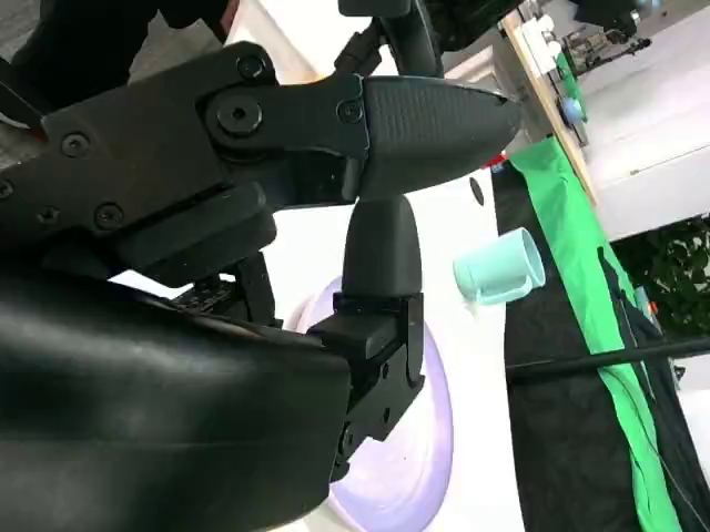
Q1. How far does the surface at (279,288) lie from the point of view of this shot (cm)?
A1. Approximately 29.2 cm.

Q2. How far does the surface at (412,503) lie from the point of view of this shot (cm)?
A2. Approximately 29.8 cm.

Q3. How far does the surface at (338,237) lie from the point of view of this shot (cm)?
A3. Approximately 36.8 cm.

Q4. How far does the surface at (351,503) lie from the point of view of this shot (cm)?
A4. Approximately 26.0 cm.

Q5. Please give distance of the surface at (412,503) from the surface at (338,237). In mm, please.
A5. 208 mm or so.

